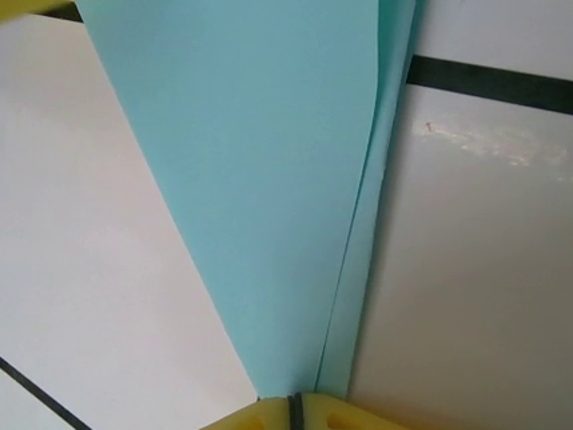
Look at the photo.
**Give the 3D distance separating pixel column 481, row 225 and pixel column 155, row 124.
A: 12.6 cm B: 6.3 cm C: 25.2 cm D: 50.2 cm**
B

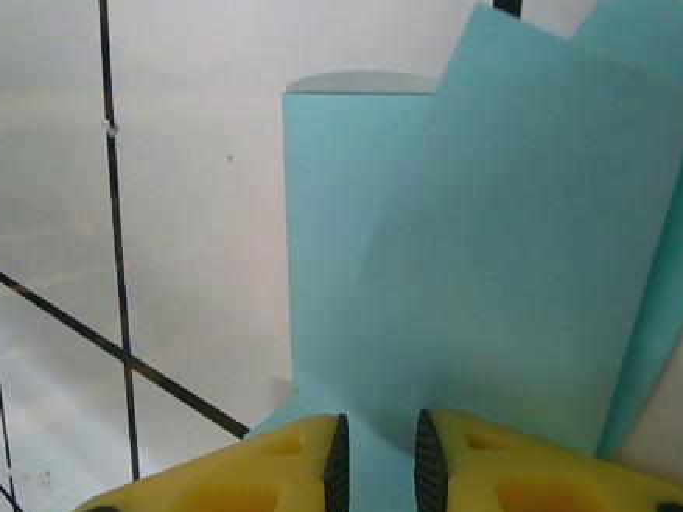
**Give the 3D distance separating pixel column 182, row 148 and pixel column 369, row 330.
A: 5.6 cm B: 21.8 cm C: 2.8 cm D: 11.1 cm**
A

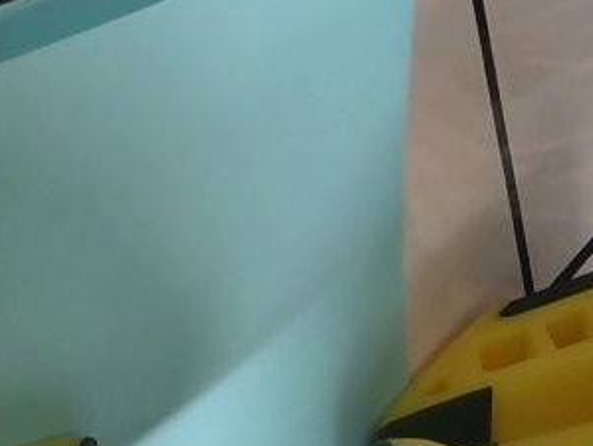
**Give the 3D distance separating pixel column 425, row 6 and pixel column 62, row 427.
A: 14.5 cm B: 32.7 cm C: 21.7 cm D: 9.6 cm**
D

